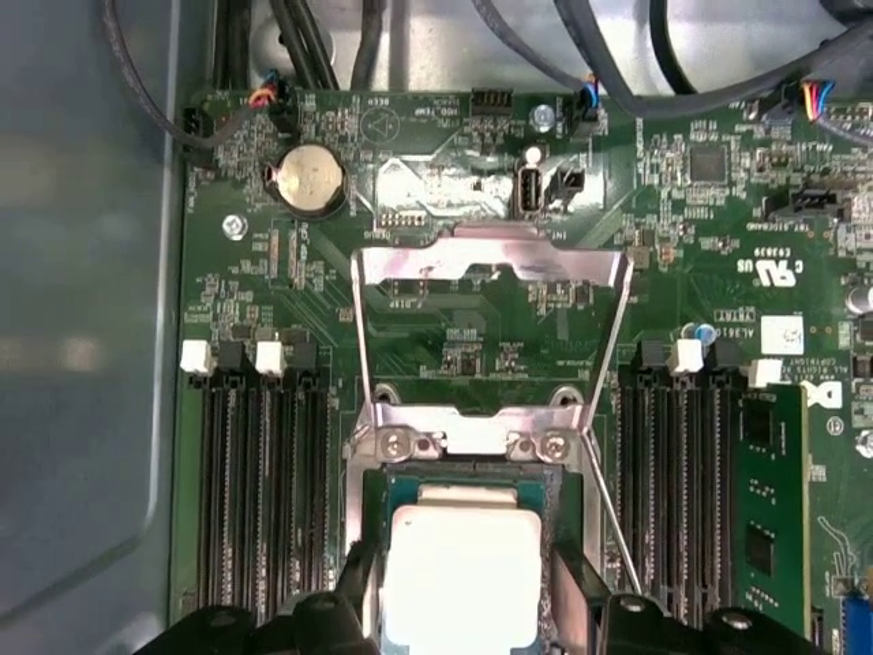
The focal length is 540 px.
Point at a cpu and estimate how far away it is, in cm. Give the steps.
Location: (459, 566)
Endpoints: (385, 569), (542, 569)
Size in the image = 542 - 385 = 157 px
Actual size ~ 4.3 cm
Distance from the camera = focal length * actual size / size in the image = 540 * 4.3 / 157 = 14.8 cm
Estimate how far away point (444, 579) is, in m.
0.15
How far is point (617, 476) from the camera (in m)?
0.16
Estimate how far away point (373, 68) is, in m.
0.18
